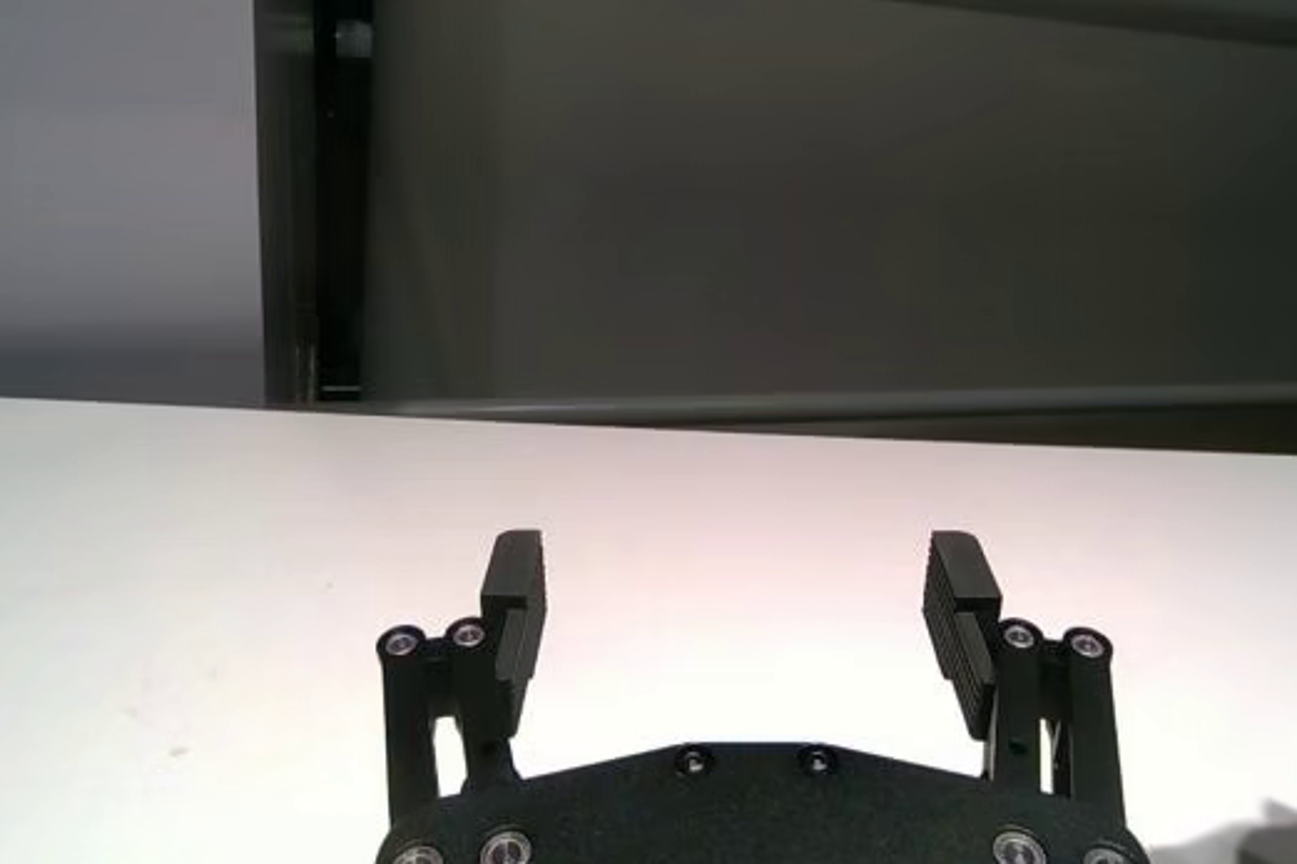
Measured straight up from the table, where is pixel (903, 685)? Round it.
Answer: 0 in
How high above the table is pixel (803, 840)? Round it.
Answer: 5 in
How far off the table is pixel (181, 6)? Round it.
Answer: 7 in
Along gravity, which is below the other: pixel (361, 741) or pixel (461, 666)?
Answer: pixel (361, 741)
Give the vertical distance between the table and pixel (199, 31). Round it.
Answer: 6 in
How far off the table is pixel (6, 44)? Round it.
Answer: 6 in
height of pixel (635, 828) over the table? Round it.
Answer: 5 in
